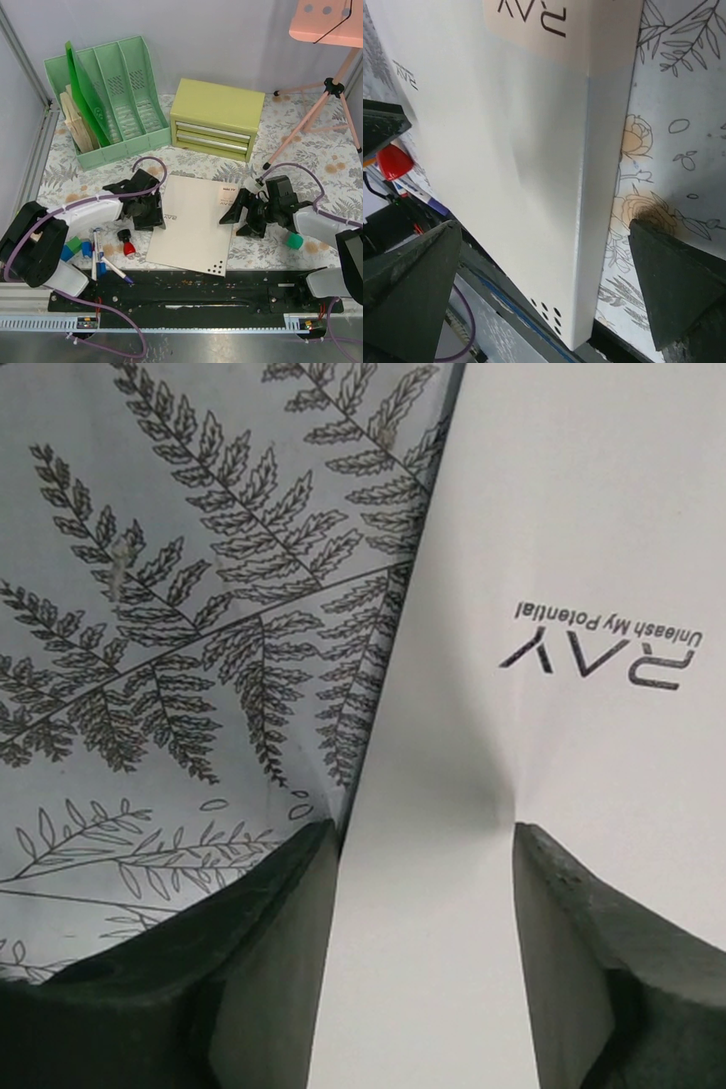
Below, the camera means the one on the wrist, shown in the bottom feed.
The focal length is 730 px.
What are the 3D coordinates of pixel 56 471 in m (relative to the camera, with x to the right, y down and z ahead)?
(-0.042, -0.035, 0.104)

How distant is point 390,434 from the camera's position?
110mm

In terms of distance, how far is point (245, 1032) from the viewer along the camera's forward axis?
2.88 inches

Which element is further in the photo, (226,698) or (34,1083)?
(226,698)

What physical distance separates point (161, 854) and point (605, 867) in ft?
0.316

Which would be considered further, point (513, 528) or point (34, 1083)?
point (513, 528)

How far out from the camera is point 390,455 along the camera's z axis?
0.112 meters

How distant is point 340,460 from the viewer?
0.363 feet

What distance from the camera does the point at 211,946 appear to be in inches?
3.26

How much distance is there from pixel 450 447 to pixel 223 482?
0.034 meters

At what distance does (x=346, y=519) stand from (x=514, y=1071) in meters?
0.169

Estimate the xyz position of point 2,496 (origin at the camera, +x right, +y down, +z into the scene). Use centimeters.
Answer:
(-4.9, -3.1, 10.5)

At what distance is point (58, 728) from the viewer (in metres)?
0.125

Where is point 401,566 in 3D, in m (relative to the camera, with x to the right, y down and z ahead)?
(0.007, -0.027, 0.122)

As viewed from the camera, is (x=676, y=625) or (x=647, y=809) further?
(x=647, y=809)

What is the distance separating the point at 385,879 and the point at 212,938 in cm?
7.7

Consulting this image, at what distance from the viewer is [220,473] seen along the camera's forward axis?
0.108 meters

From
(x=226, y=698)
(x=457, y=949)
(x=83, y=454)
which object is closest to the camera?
(x=83, y=454)

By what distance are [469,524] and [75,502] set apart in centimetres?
5.8

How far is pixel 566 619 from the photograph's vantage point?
12.5cm

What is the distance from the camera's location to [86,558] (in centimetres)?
11.1

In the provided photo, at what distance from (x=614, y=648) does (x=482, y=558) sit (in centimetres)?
3.1

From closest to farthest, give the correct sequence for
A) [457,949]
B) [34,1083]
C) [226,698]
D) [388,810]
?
[34,1083] → [226,698] → [388,810] → [457,949]
